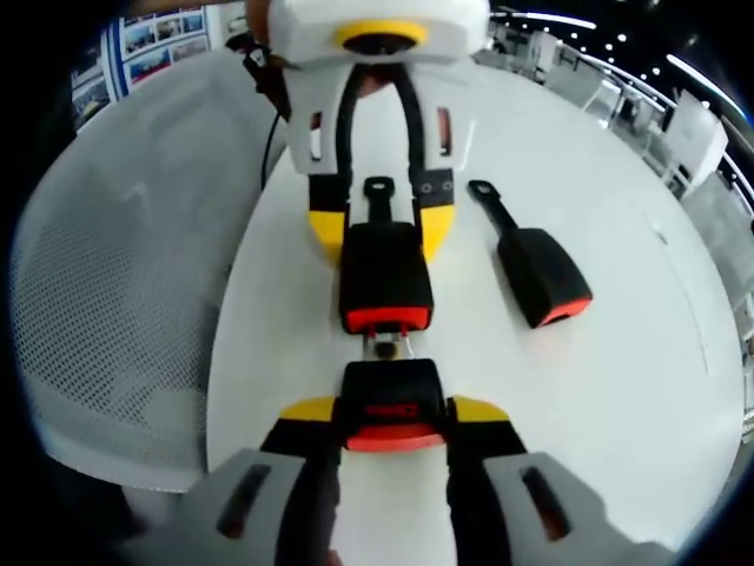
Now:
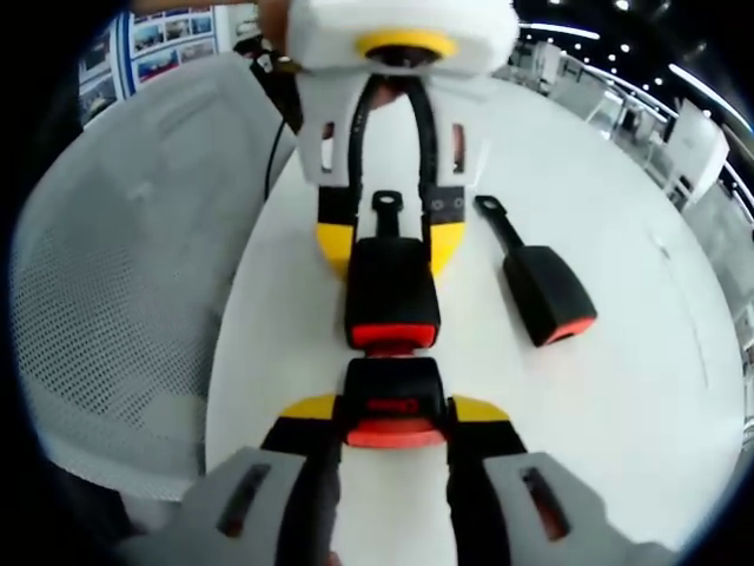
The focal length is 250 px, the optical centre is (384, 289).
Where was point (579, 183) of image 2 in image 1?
[573, 167]
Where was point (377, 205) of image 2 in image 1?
[369, 192]
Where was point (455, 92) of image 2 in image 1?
[438, 77]
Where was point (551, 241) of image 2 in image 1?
[545, 223]
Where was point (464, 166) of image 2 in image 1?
[451, 149]
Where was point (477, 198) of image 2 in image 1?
[471, 183]
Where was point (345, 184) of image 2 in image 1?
[334, 171]
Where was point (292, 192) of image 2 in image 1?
[286, 182]
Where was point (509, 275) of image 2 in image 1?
[503, 257]
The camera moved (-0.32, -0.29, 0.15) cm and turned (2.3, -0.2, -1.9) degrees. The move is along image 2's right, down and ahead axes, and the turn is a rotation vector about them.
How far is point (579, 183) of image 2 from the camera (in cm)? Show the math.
Same point in image 1: (573, 167)
Lens distortion: too large to triangulate
Depth: about 28.3 cm
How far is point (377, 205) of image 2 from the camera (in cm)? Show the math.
Same point in image 1: (369, 192)
Lens distortion: small
Without the rotation = (369, 192) rotated by (-2.3, 0.2, 1.9) degrees = (373, 203)
Parallax in x = 373 - 377 = -4 px, too small to triangulate
Depth: about 20.7 cm
